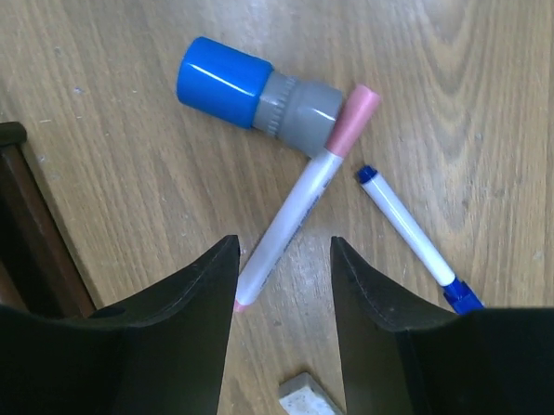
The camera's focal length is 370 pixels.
Prompt: Which way, and how far, should the hand shift sideways to be centered on the blue cap at <221, 80> (centimeters)? Roughly is fine.
Response: 2 centimeters left

Prompt: distance left right from fingers to the marker at <362, 101> (centimeters)? Roughly is fine.
Response: 3 centimeters right

